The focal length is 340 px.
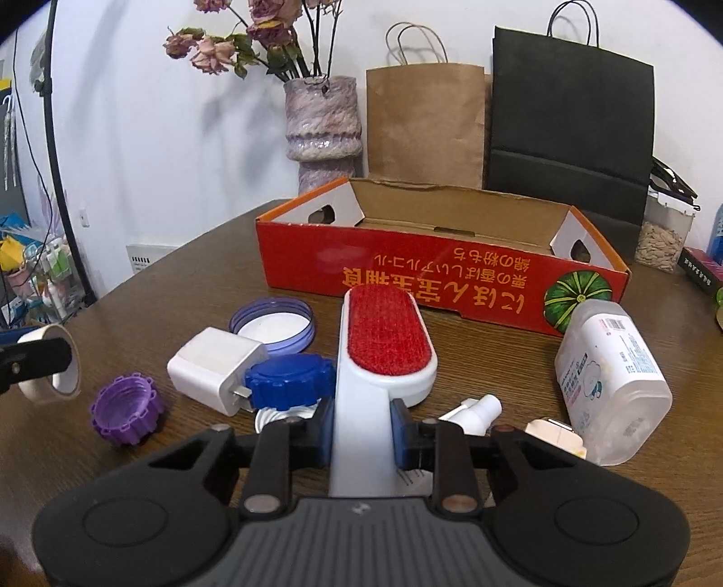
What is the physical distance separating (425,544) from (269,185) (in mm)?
764

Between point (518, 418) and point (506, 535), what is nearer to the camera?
point (506, 535)

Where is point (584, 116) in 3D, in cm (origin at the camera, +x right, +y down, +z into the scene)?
(30.4, -28.8, 31.7)

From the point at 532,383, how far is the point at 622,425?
8.2cm

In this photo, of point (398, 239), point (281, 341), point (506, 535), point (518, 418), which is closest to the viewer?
point (506, 535)

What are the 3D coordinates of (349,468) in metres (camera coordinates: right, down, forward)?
(-0.004, 0.046, 0.102)

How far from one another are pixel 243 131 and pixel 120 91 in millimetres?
578

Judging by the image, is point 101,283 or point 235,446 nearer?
point 235,446

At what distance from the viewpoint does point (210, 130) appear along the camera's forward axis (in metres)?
0.651

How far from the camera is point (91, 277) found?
4.189 feet

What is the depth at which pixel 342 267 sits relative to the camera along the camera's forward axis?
11.11 inches

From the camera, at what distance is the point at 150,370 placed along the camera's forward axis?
227mm

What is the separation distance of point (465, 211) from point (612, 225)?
9.09 inches

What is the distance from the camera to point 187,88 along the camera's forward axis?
59.8 centimetres

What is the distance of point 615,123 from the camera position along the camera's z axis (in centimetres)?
29.7

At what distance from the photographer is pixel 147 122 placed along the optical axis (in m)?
0.688

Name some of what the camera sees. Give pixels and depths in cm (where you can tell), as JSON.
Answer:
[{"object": "red lint brush", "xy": [387, 342], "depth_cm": 17.2}, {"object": "purple-rimmed lid", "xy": [270, 324], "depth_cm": 26.9}, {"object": "white charger", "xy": [214, 368], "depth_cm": 18.6}, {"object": "blue cap", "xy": [289, 382], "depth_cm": 17.2}, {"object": "open red cardboard box", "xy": [434, 280], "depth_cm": 25.9}, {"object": "small spray bottle", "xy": [475, 411]}]

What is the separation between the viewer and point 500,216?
41.0 cm
